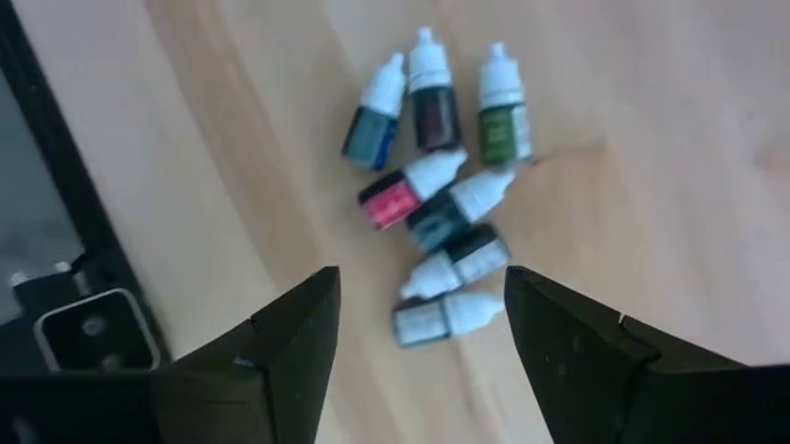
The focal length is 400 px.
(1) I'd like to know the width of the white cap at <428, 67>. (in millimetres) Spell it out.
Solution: fifteen millimetres
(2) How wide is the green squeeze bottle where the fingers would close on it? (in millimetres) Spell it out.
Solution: seventeen millimetres
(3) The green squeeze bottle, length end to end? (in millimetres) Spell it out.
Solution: forty-nine millimetres
